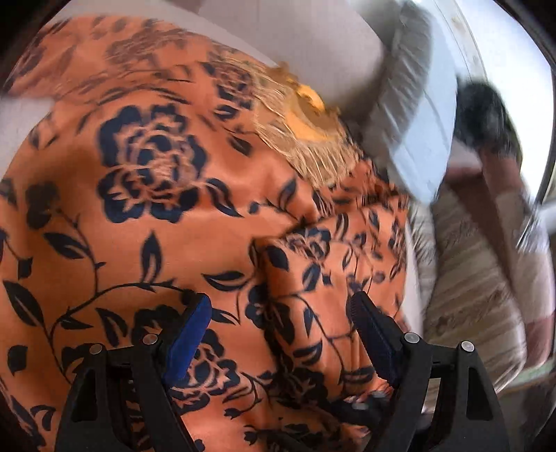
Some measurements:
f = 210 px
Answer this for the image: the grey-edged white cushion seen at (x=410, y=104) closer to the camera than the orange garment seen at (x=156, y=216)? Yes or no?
no
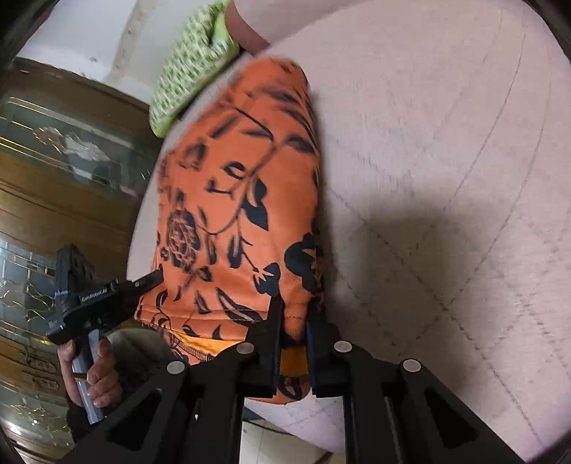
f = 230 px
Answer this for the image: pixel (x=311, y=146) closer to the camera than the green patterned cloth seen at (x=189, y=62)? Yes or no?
yes
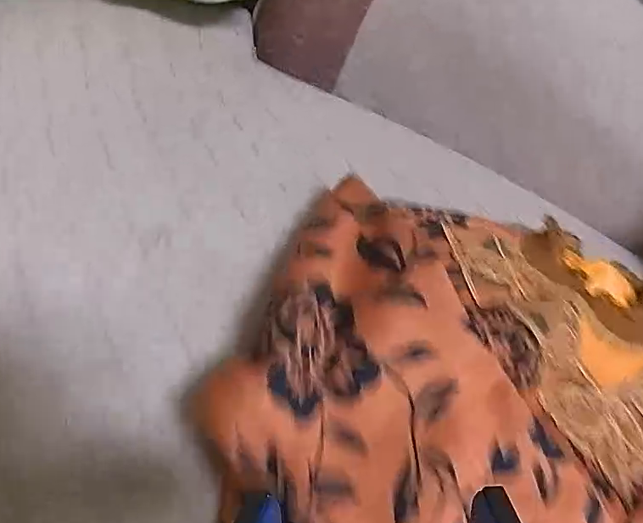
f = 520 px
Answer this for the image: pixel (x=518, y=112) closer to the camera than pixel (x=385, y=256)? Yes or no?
no
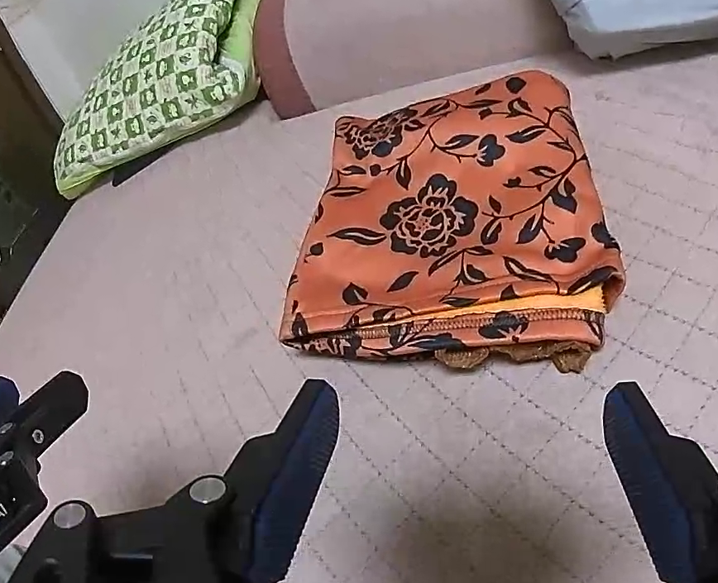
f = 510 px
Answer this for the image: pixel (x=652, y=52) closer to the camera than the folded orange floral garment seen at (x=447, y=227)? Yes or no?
no
